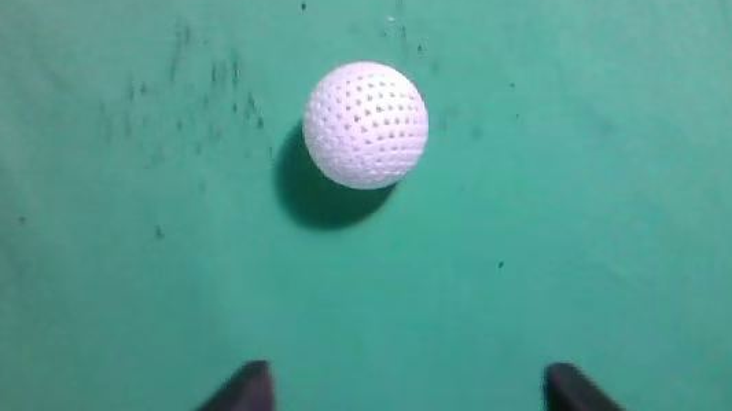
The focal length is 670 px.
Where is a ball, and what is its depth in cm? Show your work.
Location: (366, 118)
Opposite edges: (365, 62), (365, 189)
Span in the image = 189 - 62 = 127 px
Real span ≈ 4.0 cm
Depth = focal length × real span / span in the image = 670 × 4.0 / 127 = 21.1 cm
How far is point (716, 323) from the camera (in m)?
0.239
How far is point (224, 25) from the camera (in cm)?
24.4
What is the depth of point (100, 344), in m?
0.237
